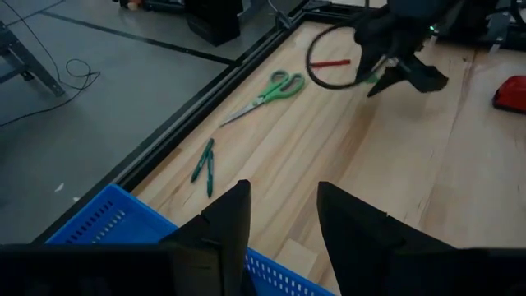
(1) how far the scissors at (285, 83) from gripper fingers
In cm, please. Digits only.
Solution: 44.3
